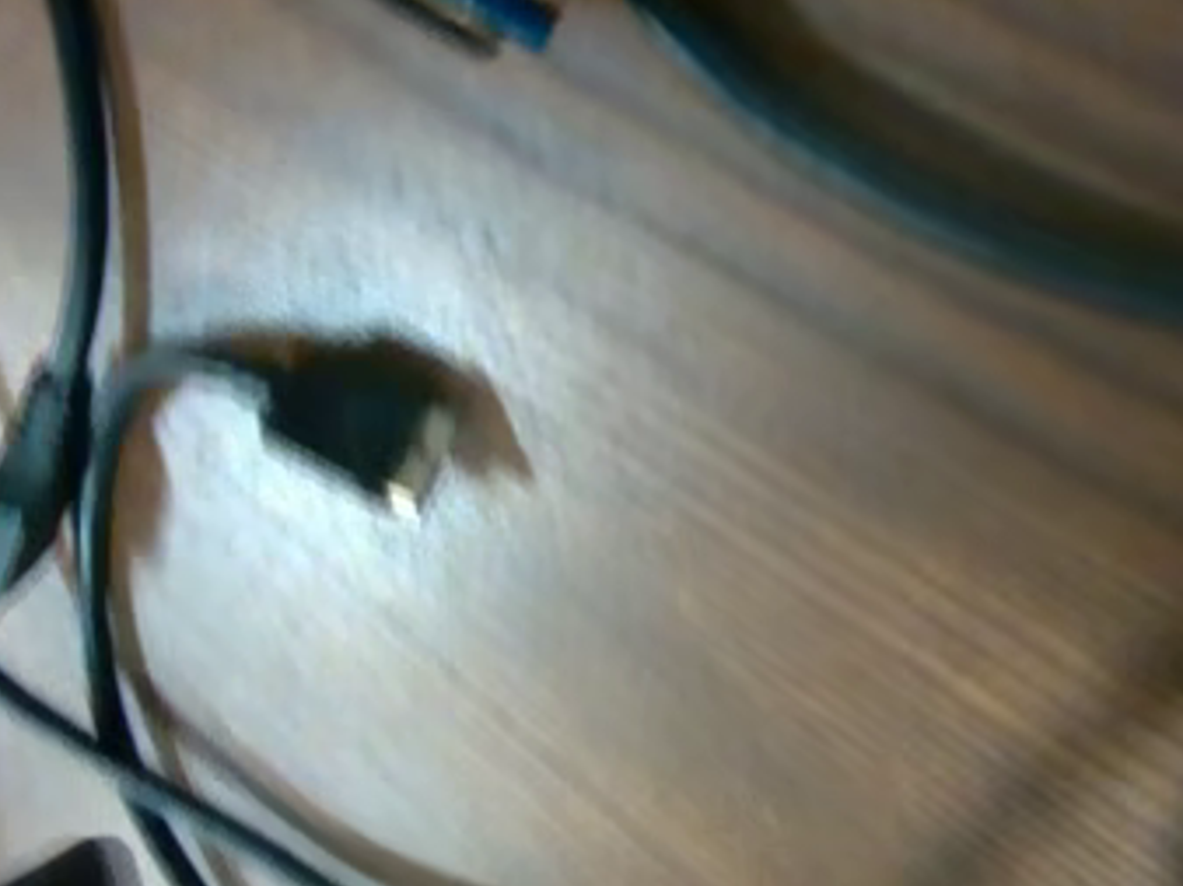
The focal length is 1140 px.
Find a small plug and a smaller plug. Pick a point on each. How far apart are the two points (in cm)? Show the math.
Small plug: at (29, 485), depth ≈ 20.0 cm
Smaller plug: at (355, 407), depth ≈ 14.4 cm
Difference in the image plane ≈ 7.4 cm
Depth difference = 20.0 − 14.4 = 5.6 cm
Straight-line distance = √(difference in the image plane² + depth difference²) = √(7.4² + 5.6²) = 9.3 cm
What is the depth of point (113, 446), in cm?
19.4
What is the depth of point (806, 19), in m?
0.103
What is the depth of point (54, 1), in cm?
16.7
